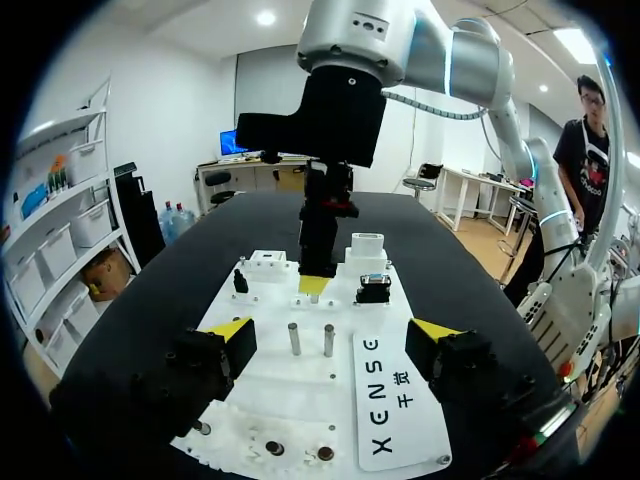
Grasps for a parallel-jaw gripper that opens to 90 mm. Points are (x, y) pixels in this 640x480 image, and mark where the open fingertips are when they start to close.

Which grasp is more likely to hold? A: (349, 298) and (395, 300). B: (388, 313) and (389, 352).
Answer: A

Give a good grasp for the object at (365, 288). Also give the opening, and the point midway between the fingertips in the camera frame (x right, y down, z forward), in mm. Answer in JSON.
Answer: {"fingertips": [[348, 288], [398, 306]], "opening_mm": 66, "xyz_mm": [51, 63, 241]}

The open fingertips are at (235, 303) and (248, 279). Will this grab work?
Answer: Yes

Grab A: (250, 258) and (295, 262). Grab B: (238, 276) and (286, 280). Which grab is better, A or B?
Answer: A

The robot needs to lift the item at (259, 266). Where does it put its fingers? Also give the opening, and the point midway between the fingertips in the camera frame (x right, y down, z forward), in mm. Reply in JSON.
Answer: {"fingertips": [[248, 264], [291, 267]], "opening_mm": 73, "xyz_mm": [-93, 33, 312]}

